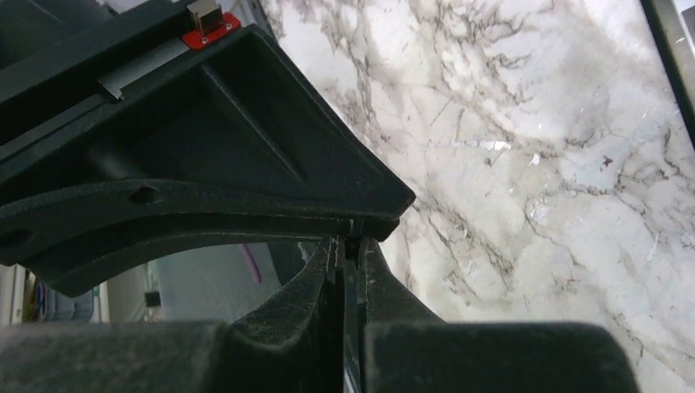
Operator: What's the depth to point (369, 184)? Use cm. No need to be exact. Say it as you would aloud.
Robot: fourteen centimetres
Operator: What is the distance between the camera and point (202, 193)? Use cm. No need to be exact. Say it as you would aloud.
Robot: thirteen centimetres
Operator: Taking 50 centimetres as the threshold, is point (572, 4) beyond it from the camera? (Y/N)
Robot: N
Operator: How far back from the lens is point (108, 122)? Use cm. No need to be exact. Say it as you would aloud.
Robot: twelve centimetres
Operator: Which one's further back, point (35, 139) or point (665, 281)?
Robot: point (665, 281)
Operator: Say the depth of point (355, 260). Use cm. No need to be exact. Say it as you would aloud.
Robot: fourteen centimetres
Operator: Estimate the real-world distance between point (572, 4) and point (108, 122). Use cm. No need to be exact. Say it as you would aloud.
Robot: twenty-nine centimetres
